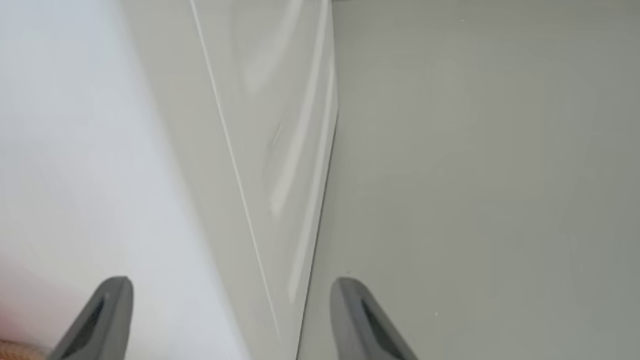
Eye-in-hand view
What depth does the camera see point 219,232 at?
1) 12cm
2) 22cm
2
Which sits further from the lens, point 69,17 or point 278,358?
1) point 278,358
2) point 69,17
1
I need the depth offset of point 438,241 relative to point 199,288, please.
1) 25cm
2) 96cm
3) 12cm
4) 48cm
1
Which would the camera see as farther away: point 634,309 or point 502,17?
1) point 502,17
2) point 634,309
1
